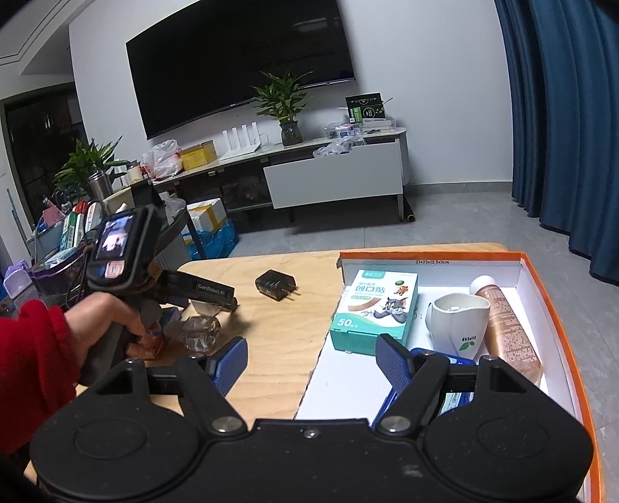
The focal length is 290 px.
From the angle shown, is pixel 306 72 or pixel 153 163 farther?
pixel 153 163

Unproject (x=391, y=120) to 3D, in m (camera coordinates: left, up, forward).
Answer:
(-0.416, 0.799, 1.328)

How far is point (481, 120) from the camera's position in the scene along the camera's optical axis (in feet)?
4.250

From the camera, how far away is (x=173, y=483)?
0.121 ft

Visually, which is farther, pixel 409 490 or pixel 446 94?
pixel 446 94

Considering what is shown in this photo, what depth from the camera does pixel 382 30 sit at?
1141 mm

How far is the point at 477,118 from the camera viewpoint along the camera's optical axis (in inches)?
51.09

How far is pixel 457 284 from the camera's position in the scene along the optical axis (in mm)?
318

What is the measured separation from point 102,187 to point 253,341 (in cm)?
72.4

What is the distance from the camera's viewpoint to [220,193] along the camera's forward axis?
1499 millimetres

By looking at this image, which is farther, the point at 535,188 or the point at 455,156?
the point at 455,156

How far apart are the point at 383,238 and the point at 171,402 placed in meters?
1.189

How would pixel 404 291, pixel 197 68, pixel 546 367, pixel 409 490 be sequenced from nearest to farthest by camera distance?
1. pixel 409 490
2. pixel 546 367
3. pixel 404 291
4. pixel 197 68

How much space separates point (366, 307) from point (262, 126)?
159.3cm

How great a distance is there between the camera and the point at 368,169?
1193 millimetres

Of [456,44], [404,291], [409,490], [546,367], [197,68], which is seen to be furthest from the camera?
[197,68]

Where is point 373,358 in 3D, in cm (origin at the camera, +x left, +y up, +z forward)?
(-6.0, -8.2, 26.6)

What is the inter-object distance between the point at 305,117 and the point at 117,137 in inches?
59.00

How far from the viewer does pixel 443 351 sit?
0.222 meters

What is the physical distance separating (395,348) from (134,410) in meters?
0.094

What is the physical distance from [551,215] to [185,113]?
2.162m

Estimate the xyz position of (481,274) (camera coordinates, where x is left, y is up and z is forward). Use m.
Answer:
(-0.201, -0.003, 0.303)

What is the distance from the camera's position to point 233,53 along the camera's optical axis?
1.268m
